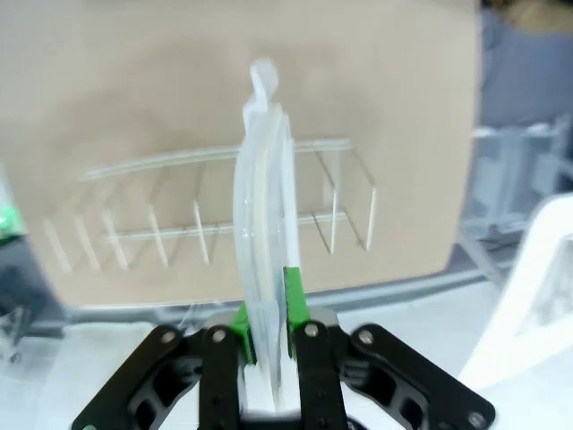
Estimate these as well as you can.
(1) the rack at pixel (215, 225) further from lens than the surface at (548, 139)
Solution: no
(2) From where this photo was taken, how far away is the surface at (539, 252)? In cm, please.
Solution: 46.4 cm
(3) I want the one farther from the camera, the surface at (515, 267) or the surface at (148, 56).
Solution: the surface at (515, 267)
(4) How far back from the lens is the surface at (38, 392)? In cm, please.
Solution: 121.2 cm
